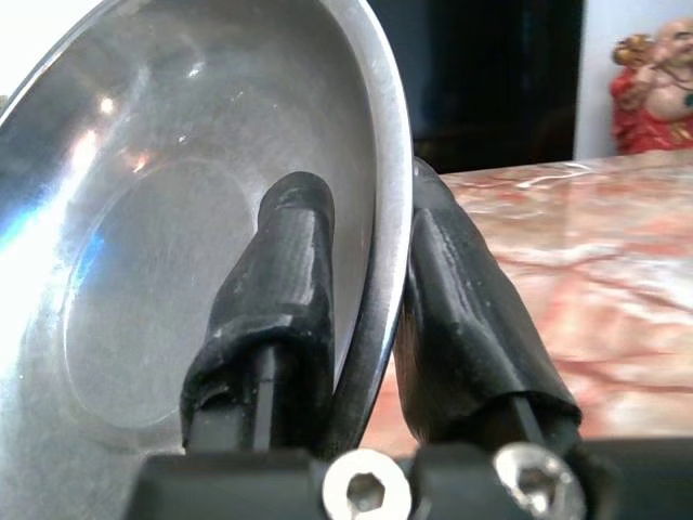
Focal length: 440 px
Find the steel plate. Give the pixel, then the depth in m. column 162, row 218, 0.149 m
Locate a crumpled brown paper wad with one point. not in frame
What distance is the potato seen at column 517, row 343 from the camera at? not in view
